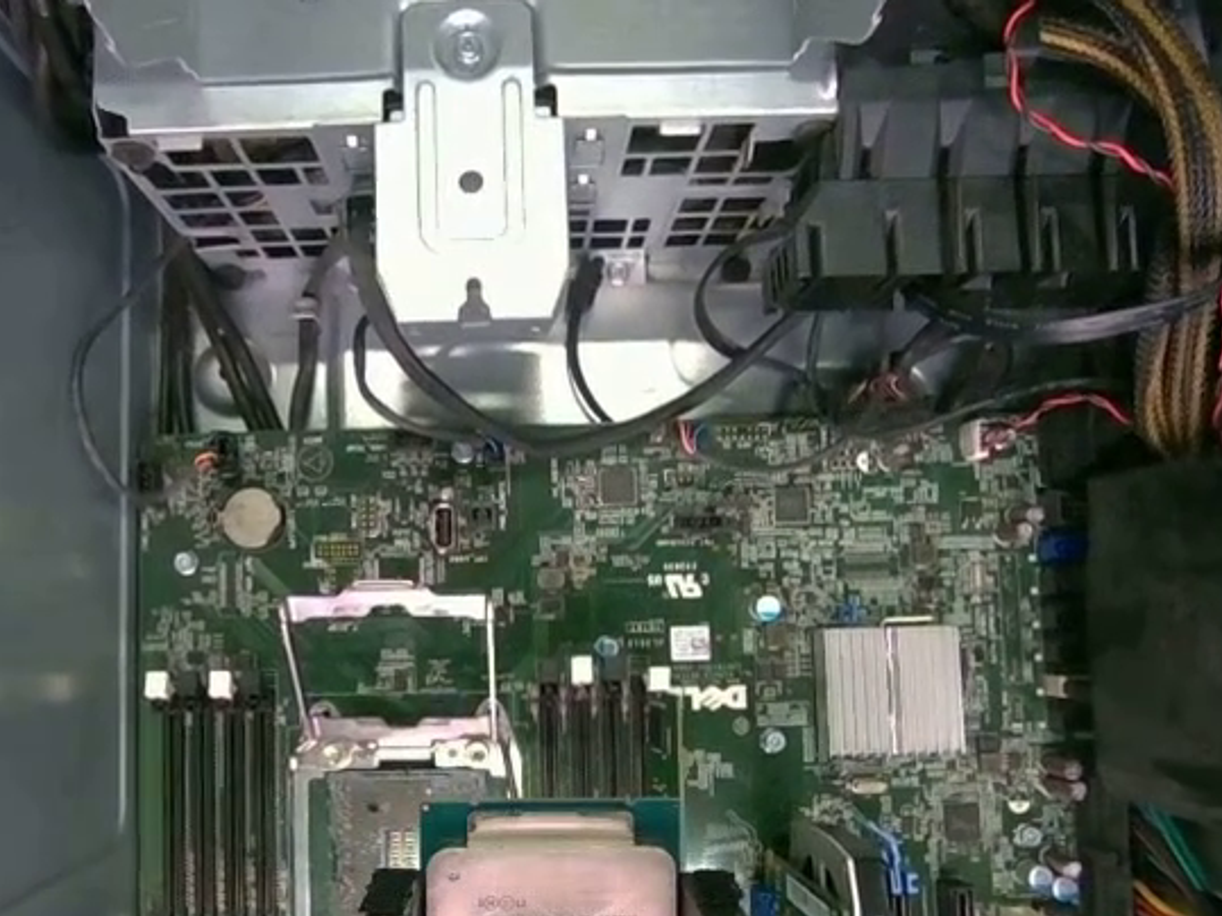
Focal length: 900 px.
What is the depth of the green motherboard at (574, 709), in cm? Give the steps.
True size: about 29.5 cm
Edge pixels: (144, 704), (1047, 716)
Apparent size = sqrt((1047 - 144)^2 + (716 - 704)^2) = 903 px
Distance from the camera = focal length * true size / apparent size = 900 * 29.5 / 903 = 29.4 cm
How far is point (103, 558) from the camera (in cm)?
28.4
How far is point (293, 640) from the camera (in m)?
0.301
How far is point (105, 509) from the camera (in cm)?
28.7
